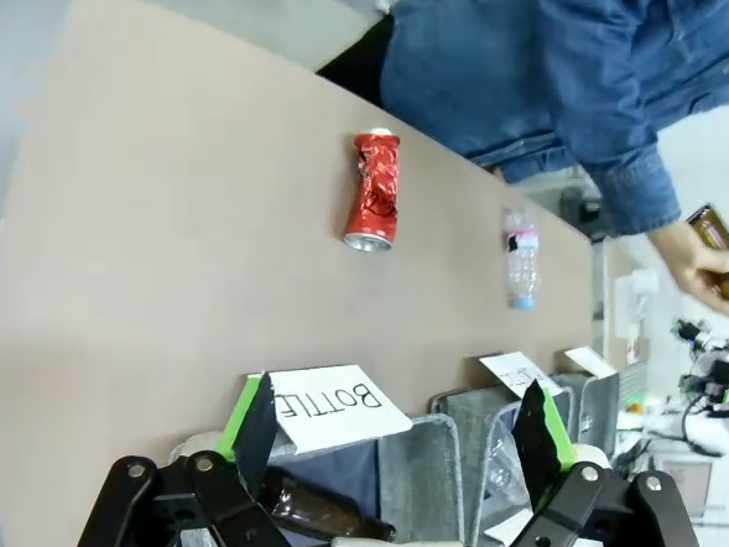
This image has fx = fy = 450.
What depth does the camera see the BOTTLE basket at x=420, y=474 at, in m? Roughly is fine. 0.48 meters.
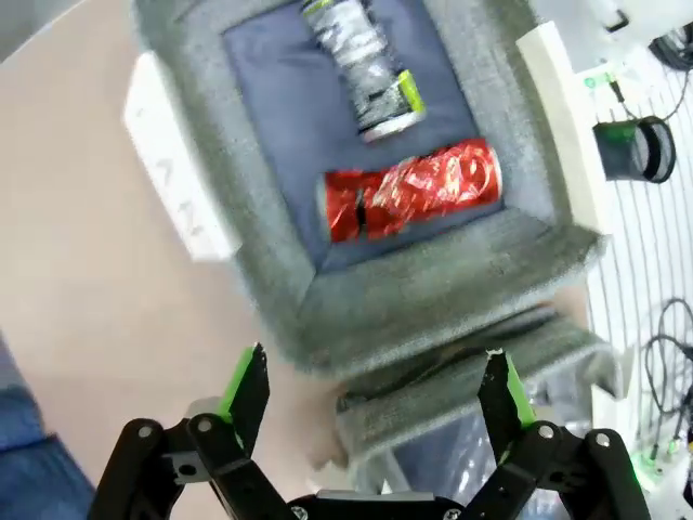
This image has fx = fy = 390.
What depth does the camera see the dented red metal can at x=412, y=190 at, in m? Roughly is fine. 0.26 meters.
